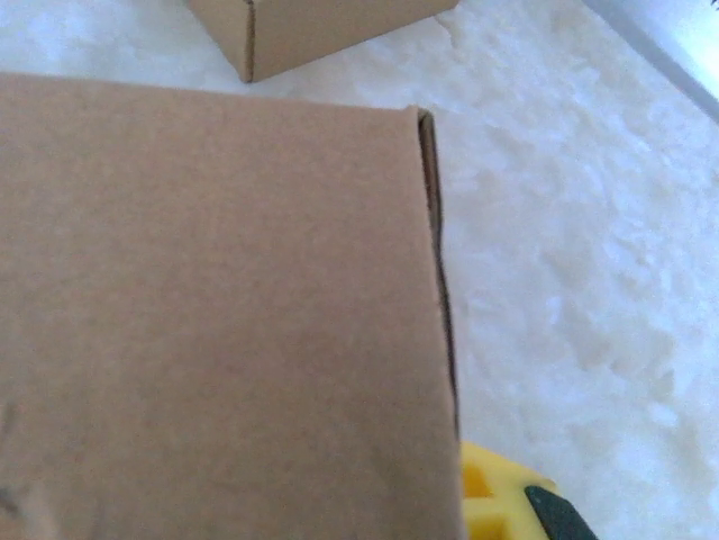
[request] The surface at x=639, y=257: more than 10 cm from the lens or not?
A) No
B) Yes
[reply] B)
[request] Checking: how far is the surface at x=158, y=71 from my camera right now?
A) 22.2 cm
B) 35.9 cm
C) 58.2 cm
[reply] A)
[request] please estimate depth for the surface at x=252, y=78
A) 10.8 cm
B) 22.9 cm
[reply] B)
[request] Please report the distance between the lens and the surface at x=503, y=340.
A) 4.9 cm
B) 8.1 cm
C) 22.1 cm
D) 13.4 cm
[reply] C)
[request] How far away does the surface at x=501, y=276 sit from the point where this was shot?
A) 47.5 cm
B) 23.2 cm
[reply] B)
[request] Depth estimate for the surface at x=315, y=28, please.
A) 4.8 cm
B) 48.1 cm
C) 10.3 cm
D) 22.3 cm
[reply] D)
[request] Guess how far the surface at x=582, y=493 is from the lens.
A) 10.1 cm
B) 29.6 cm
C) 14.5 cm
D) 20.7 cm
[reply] D)
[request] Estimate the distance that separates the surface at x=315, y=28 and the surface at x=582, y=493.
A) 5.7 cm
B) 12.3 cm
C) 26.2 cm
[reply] C)
